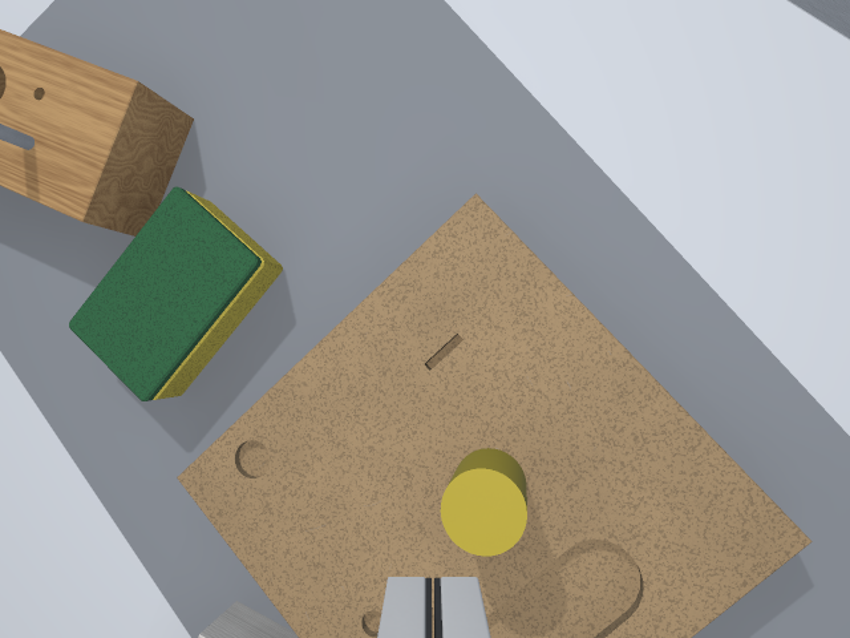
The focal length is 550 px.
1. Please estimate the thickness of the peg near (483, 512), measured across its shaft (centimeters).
3
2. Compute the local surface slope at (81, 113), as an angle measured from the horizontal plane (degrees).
0
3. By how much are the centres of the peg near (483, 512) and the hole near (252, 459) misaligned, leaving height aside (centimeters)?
11
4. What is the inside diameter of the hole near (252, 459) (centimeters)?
2
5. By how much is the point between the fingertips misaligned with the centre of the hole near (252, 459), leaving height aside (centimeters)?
10
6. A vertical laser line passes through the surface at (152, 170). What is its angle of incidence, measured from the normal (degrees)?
90
